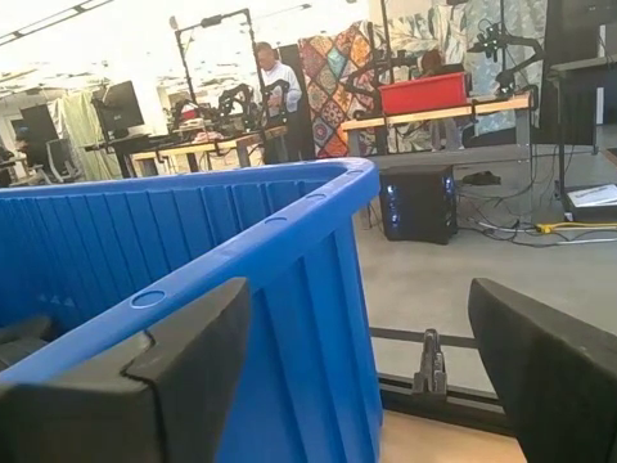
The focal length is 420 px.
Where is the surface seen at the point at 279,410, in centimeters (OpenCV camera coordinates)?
(-1.2, 7.6, 17.6)

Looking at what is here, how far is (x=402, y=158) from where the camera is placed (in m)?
2.84

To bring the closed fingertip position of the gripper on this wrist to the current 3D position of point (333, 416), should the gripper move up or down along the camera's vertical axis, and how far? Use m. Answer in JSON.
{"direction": "down", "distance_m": 0.080}

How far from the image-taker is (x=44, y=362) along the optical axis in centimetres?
10.7

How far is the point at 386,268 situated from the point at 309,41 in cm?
215.3

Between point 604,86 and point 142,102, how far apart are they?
12.168ft

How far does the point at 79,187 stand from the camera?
432mm

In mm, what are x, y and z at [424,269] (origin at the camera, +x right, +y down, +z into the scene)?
(676, 219, 2381)

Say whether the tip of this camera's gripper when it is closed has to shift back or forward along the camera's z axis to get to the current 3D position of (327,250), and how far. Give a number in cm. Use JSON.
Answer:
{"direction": "forward", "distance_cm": 9.5}

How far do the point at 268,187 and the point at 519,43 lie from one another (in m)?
2.90

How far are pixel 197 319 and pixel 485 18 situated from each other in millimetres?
3305

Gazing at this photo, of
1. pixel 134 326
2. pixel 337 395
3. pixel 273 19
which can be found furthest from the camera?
pixel 273 19

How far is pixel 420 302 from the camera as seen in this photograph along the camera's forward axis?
204.8 centimetres

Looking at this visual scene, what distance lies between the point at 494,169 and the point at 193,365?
3089 mm

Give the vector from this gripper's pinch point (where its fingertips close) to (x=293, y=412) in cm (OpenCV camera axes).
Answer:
(-2.2, 6.2, 7.6)

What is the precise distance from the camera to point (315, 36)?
3.50m

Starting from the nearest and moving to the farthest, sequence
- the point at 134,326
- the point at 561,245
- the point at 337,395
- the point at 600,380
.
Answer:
the point at 600,380, the point at 134,326, the point at 337,395, the point at 561,245

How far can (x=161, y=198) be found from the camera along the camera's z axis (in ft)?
1.21

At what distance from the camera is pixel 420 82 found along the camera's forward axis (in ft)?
8.59

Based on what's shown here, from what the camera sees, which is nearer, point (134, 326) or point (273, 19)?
point (134, 326)

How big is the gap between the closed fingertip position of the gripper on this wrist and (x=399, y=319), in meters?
1.93

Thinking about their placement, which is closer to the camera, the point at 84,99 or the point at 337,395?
the point at 337,395

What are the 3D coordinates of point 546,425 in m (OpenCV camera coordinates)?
(0.044, 0.035, 0.073)

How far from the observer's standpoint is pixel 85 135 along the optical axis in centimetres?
403.7

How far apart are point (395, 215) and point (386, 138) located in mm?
607

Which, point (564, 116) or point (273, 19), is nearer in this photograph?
point (564, 116)

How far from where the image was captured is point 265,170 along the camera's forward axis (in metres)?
0.31
